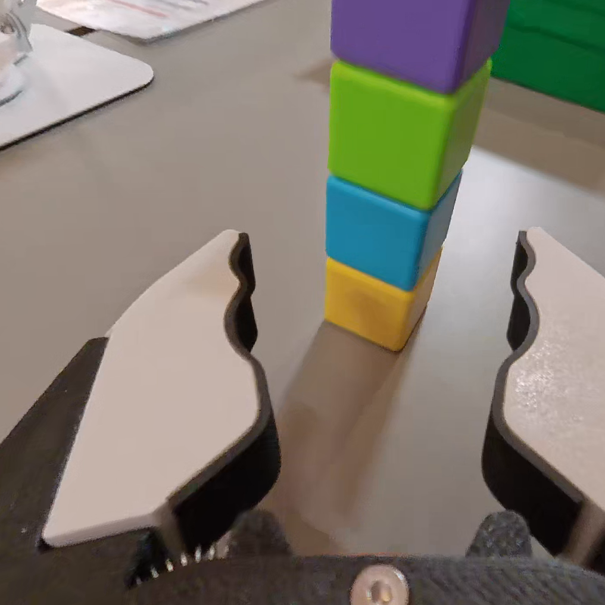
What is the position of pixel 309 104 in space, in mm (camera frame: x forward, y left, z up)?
(382, -9, 161)

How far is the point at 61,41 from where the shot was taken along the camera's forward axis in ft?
1.443

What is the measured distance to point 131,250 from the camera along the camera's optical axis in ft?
0.903

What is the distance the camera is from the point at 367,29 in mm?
127

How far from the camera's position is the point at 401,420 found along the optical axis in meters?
0.203

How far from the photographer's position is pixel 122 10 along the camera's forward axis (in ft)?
1.640

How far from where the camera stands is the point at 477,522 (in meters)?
0.174

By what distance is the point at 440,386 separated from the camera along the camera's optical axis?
0.212 m

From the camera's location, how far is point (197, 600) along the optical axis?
0.055m

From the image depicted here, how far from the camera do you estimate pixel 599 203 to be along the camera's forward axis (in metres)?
0.295

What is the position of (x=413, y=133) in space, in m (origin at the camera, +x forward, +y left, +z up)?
(0.140, -0.035, 0.053)
